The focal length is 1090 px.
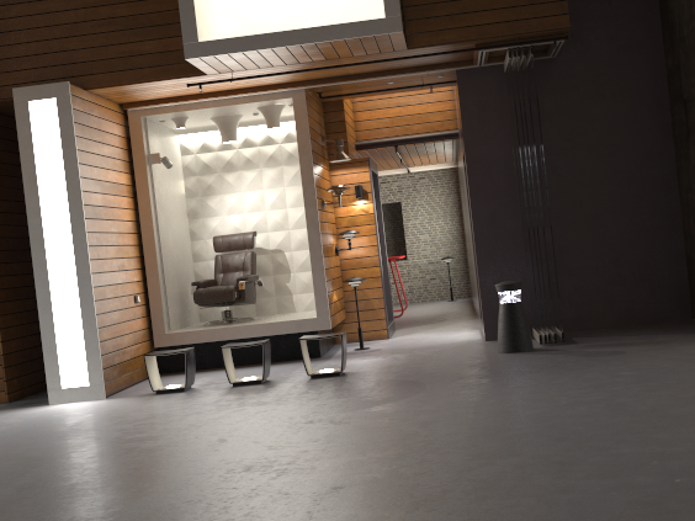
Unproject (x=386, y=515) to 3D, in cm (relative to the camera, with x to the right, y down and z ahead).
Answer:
(17, 111, 474)

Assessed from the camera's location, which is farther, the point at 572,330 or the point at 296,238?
the point at 296,238

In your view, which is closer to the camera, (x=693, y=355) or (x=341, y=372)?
(x=693, y=355)

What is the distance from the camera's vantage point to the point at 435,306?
1976 cm

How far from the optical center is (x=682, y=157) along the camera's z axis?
1151 centimetres

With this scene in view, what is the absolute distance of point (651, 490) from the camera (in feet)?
15.2

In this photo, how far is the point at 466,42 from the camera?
1067cm

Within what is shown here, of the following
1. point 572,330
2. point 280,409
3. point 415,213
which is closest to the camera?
point 280,409

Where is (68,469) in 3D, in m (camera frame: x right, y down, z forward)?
(-1.74, 1.30, 6.81)

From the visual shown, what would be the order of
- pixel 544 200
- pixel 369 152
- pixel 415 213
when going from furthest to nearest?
pixel 415 213 > pixel 369 152 > pixel 544 200

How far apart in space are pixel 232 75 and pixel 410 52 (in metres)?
1.80

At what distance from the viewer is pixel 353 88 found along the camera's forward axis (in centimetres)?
1285

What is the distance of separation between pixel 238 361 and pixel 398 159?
19.6 ft

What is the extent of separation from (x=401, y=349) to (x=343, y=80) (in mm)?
3050

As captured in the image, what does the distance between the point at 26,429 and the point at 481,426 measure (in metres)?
4.17

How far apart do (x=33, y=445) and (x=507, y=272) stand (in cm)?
585

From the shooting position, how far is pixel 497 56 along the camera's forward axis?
11.7 metres

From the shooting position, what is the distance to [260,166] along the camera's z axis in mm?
13859

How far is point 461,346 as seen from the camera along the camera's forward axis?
1178cm

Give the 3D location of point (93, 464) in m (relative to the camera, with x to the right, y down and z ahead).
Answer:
(-1.60, 1.29, 6.89)

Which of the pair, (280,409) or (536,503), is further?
(280,409)

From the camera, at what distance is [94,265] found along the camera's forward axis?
421 inches

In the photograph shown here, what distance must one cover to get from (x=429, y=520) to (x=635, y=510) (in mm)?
842
